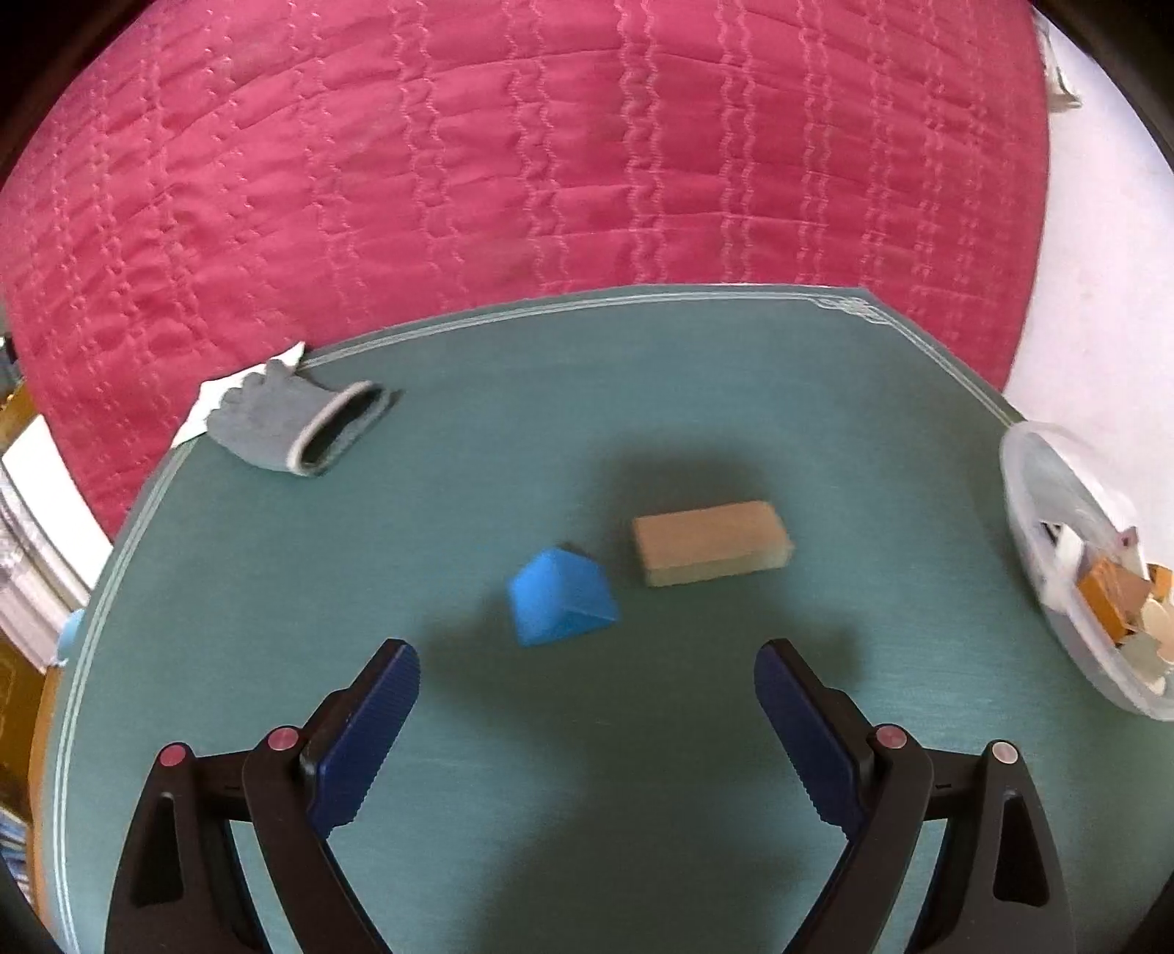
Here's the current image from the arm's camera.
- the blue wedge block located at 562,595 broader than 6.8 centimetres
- no
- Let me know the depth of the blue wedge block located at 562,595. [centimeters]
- 15.5 centimetres
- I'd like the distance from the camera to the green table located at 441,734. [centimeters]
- 13.8 centimetres
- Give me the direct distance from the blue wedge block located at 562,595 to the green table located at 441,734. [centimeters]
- 6.7 centimetres
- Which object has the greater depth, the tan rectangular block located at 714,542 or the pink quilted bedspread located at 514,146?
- the pink quilted bedspread
